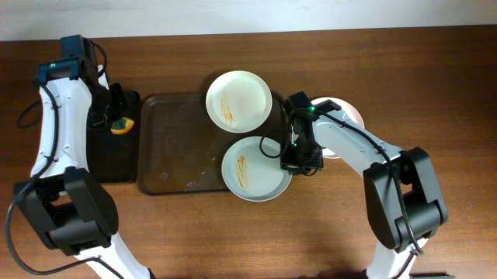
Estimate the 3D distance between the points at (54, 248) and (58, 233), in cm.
2.8
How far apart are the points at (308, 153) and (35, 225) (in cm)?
52.6
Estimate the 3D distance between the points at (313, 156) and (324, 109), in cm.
15.1
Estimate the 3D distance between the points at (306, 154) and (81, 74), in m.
0.468
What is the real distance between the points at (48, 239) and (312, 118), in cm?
46.3
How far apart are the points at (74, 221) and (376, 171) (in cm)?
42.2
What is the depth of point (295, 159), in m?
0.813
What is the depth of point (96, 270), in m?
0.569
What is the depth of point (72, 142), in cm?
49.9
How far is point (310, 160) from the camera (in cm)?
79.7
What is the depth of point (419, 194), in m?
0.512
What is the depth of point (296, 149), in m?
0.796
